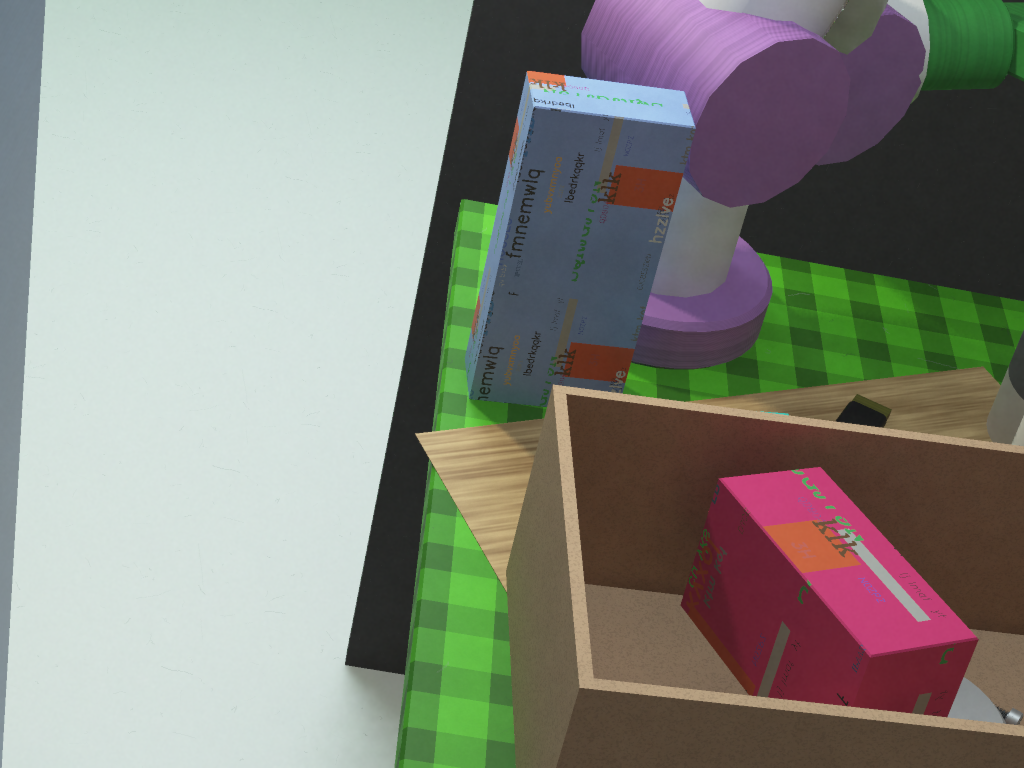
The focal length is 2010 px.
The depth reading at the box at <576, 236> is 1.072 metres.
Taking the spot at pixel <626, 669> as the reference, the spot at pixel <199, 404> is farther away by 1.127 metres.
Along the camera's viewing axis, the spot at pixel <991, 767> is 0.829 metres out.
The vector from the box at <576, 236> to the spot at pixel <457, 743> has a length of 0.292 metres.
